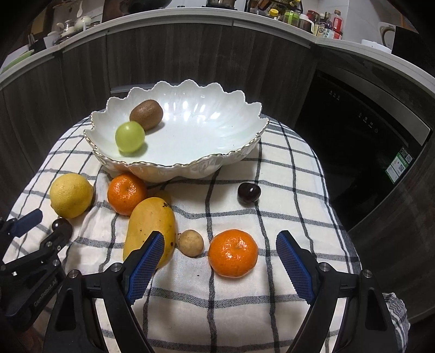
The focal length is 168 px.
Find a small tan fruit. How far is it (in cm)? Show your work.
Location: (191, 242)
Endpoints: (176, 243), (204, 243)
Apparent size = 204 - 176 = 28 px
True size ≈ 2.6 cm
Distance = focal length * true size / apparent size = 168 * 2.6 / 28 = 15.6 cm
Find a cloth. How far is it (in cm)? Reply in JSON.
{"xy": [285, 168], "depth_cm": 26.8}
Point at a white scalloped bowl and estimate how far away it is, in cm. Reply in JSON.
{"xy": [233, 155], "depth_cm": 18.2}
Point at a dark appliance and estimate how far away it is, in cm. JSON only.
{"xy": [353, 130], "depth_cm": 37.5}
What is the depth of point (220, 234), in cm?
15.1
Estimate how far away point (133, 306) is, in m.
0.11
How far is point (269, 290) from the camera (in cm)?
14.1
